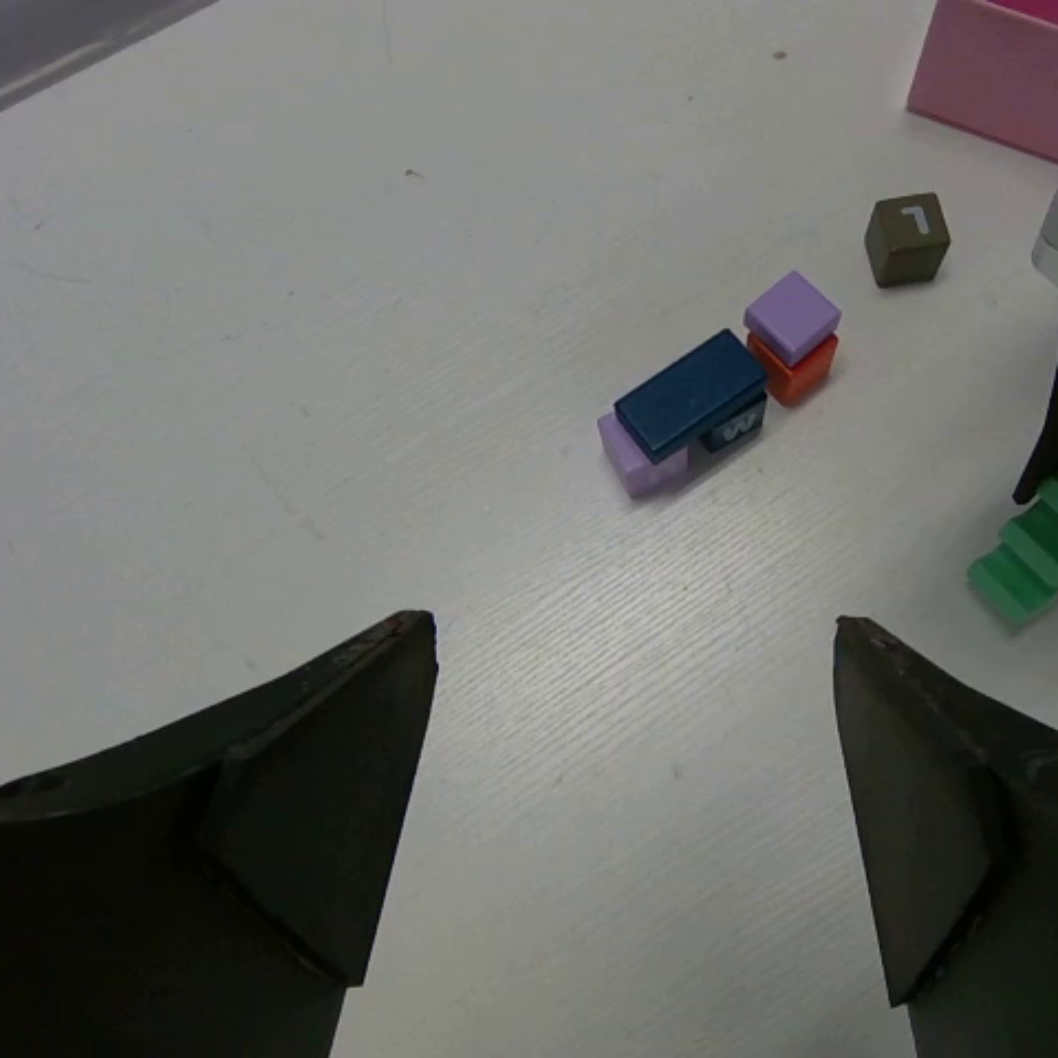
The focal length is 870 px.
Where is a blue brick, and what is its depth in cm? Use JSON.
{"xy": [713, 384], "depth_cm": 36.0}
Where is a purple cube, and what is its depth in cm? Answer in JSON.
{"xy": [792, 318], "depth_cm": 36.7}
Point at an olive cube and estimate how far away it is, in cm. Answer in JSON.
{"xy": [909, 236], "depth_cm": 39.5}
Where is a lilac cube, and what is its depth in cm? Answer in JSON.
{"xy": [640, 474], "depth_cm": 37.3}
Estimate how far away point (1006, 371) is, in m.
0.406
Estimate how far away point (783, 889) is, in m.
0.345
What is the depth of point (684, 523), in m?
0.390
